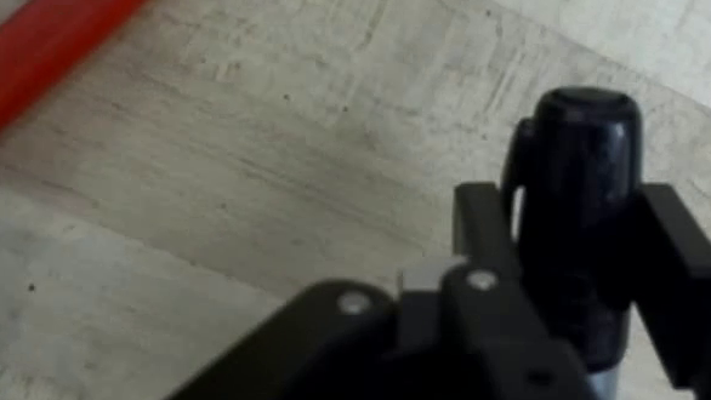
| depth reading for the spot at pixel (146, 266) | 9.1 inches |
| viewer distance to the spot at pixel (50, 143) | 8.6 inches |
| the spot at pixel (118, 239) z-depth | 9.0 inches |
| measured depth of the spot at pixel (60, 180) | 8.7 inches |
| real distance the spot at pixel (118, 239) to the spot at pixel (141, 29) | 2.1 inches |
| direct distance the spot at pixel (146, 266)–the spot at pixel (60, 180) | 1.2 inches |
| viewer distance to the spot at pixel (504, 57) | 8.5 inches |
| estimated depth of the spot at pixel (202, 16) | 8.3 inches |
